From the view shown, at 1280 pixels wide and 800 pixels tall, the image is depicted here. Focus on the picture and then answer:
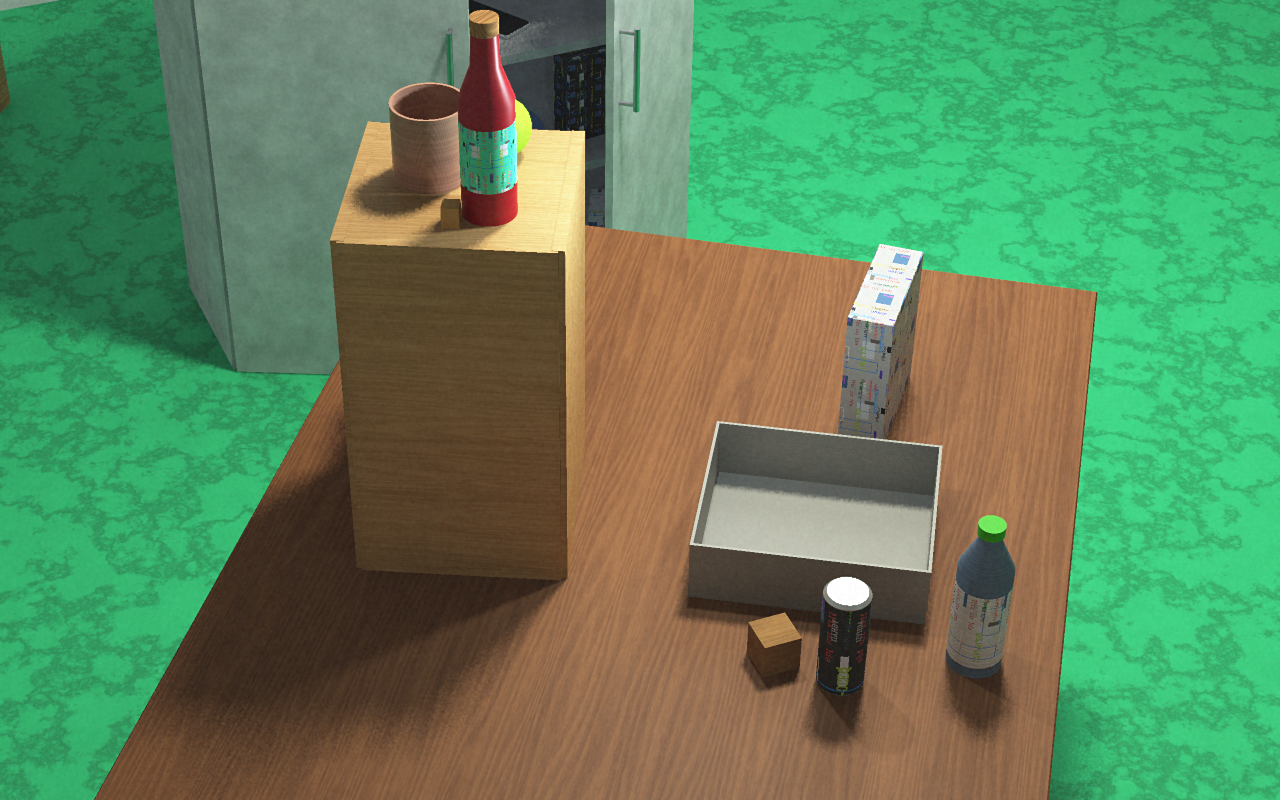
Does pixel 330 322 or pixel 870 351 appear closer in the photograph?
pixel 870 351

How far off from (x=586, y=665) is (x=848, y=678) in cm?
29.2

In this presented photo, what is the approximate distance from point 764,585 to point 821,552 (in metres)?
0.119

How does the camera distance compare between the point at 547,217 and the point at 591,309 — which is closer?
the point at 547,217

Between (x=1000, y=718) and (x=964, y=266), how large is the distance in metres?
2.069

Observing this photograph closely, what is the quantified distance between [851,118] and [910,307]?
211.7 centimetres

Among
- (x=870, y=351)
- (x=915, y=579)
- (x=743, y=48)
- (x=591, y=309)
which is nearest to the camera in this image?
(x=915, y=579)

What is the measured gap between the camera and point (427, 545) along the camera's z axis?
258.0 cm

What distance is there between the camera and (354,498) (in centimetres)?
254.9

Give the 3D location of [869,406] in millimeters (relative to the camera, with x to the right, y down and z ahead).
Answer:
(284, 8, 2762)

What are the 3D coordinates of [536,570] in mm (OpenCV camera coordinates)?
(-120, 198, 2592)

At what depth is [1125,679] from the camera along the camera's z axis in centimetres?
347.0

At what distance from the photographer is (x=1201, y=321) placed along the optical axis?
13.950 feet

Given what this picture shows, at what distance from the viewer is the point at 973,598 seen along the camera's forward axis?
241.2cm

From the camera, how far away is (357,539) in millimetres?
2586

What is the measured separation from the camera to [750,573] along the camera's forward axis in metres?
2.544

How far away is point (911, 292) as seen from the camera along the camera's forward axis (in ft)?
9.110
